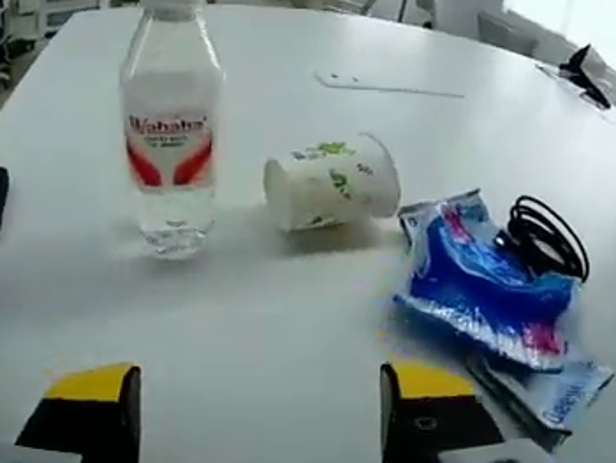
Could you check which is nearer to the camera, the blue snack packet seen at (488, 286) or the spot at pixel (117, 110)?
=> The blue snack packet seen at (488, 286)
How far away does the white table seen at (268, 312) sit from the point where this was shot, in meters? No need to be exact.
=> 0.22 m
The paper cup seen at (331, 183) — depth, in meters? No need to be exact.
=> 0.24 m
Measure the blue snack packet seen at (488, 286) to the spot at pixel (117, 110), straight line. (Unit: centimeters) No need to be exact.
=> 40 cm
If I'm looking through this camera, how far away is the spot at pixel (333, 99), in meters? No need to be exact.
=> 0.47 m
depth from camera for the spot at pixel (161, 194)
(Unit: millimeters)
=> 190 mm
